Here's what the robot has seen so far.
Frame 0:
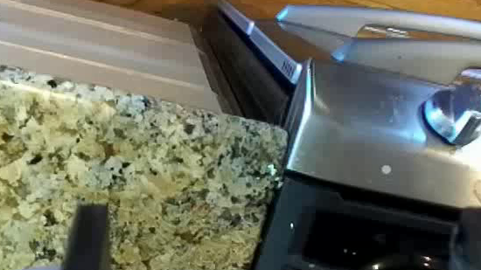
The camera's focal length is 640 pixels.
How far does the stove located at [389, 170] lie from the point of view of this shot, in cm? Roughly 54.5 cm.
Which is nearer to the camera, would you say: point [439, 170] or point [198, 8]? Looks like point [439, 170].
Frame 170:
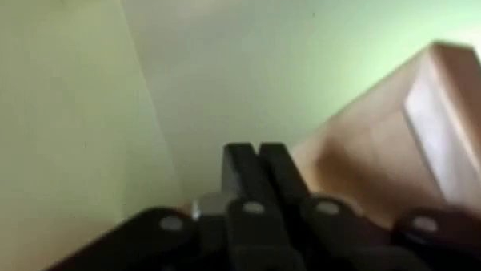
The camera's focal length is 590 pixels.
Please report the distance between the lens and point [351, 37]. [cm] Somewhere near 79.8 cm.
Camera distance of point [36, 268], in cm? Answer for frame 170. The depth is 29.8 cm.
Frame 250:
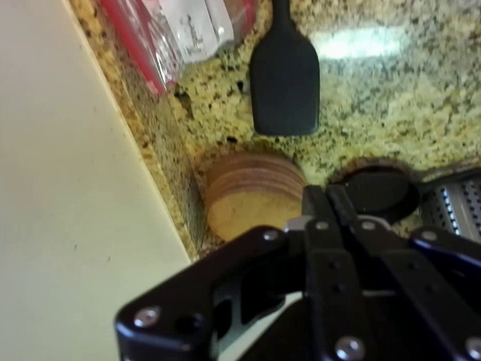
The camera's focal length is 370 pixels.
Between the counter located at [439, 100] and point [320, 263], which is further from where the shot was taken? The counter located at [439, 100], I'd say.
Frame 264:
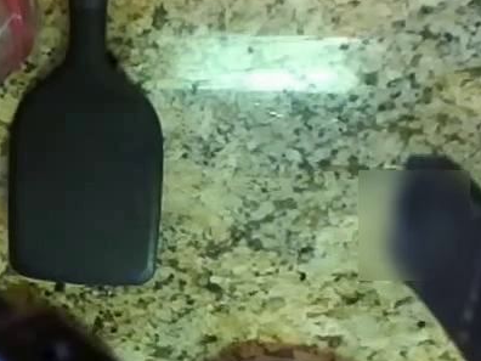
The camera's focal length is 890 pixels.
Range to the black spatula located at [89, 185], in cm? It's about 54.4 cm away.
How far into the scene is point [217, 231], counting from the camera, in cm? The camera is 59.7 cm from point [217, 231].
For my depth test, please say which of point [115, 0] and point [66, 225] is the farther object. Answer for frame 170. Point [115, 0] is the more distant one.
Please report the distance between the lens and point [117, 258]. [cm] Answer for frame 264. Approximately 57.4 cm.
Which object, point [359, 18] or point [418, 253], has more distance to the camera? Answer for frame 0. It would be point [359, 18].
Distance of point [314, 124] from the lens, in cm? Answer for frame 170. Roughly 78.0 cm.
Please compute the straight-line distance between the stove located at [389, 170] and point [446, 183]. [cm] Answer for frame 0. About 5.0 cm, straight-line.
